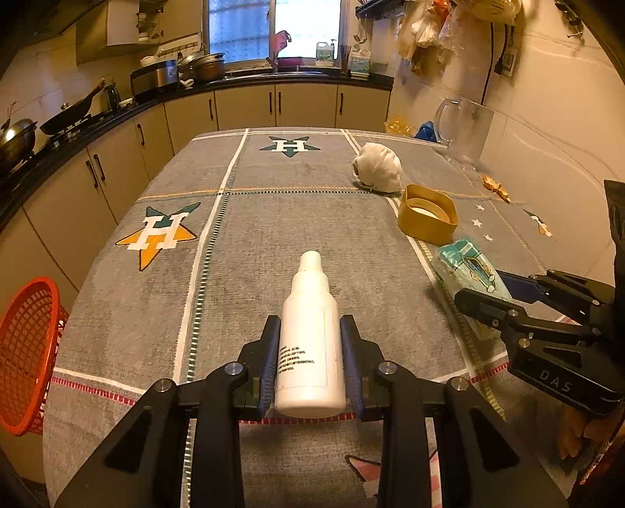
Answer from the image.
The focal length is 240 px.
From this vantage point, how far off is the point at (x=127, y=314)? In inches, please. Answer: 5.9 in.
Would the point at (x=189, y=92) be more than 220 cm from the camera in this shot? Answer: no
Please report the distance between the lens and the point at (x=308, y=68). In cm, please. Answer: Depth: 140.2 cm.
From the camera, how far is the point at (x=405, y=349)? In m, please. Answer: It's 0.150 m away.
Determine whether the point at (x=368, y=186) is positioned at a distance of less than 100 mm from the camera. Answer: no
